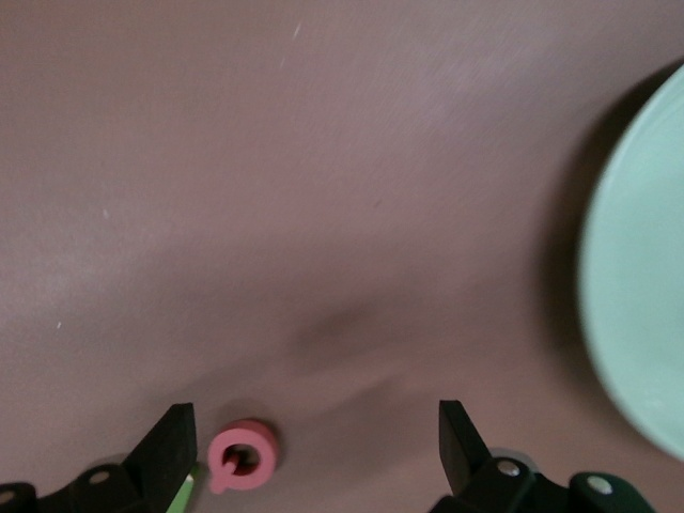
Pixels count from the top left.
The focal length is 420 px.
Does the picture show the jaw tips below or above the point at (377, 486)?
Above
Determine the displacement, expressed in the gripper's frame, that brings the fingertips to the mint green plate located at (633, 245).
Right by 5.5 inches, up by 2.5 inches and forward by 1.0 inches
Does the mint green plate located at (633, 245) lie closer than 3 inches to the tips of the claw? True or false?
False
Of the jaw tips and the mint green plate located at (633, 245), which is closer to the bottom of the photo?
The jaw tips
